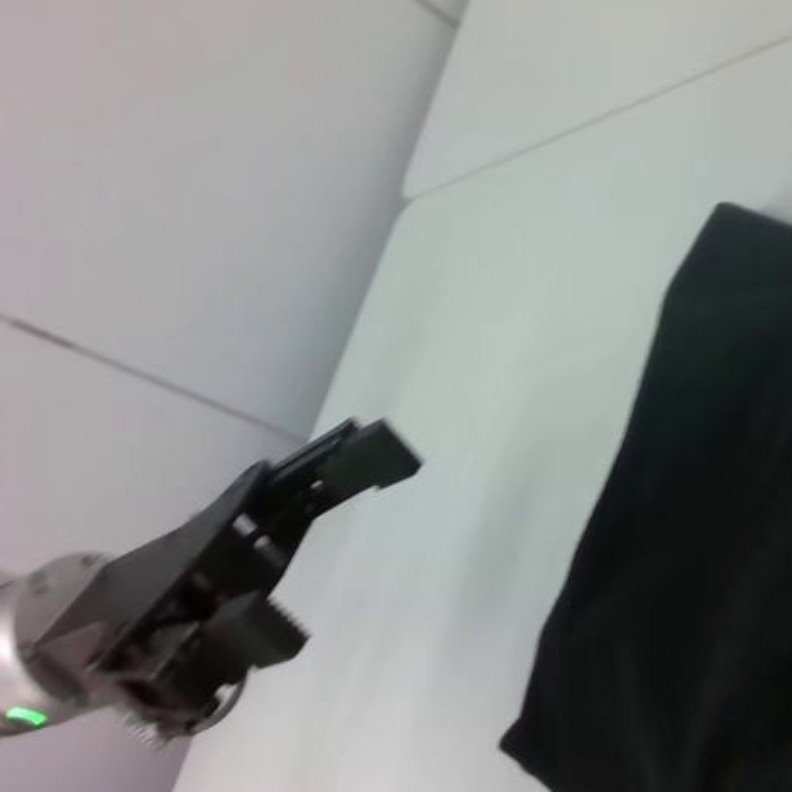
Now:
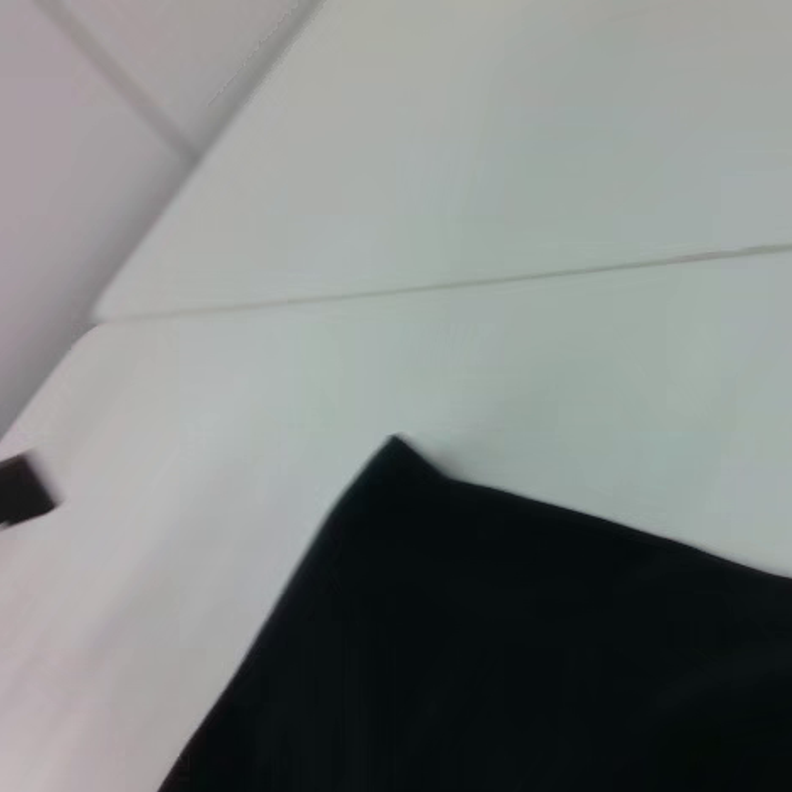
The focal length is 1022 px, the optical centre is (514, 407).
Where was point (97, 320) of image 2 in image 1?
[409, 197]
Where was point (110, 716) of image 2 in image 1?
[518, 522]
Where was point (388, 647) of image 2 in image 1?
[767, 402]
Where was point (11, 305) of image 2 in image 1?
[334, 203]
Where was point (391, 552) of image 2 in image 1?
[748, 316]
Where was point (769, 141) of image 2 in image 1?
out of view
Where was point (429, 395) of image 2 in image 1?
[750, 157]
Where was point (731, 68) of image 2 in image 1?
out of view
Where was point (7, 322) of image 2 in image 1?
[335, 219]
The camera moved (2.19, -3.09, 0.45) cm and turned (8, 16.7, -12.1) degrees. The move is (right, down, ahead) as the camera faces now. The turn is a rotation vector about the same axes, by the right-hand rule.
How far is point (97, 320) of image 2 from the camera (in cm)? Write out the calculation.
In image 1: (409, 197)
Lens distortion: small
Corrected for the turn = (409, 197) rotated by (-8, -16.7, 12.1) degrees = (132, 282)
Shift in y = 282 - 320 = -38 px
Pixels from centre = 282 - 407 = -125 px
Depth = (focal length · move down - pixels from centre · move ahead) / shift = (1022 · (-3.09) - (-125) · 0.45) / (-38) = (-3157.98 - (-56.25)) / (-38) = -3101.73 / (-38) = 81.6 cm
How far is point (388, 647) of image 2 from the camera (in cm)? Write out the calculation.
In image 1: (767, 402)
Lens distortion: small
Corrected for the turn = (767, 402) rotated by (-8, -16.7, 12.1) degrees = (447, 565)
Shift in y = 565 - 647 = -82 px
Pixels from centre = 565 - 407 = 158 px
Depth = (focal length · move down - pixels from centre · move ahead) / shift = (1022 · (-3.09) - 158 · 0.45) / (-82) = (-3157.98 - 71.1) / (-82) = -3229.08 / (-82) = 39.4 cm
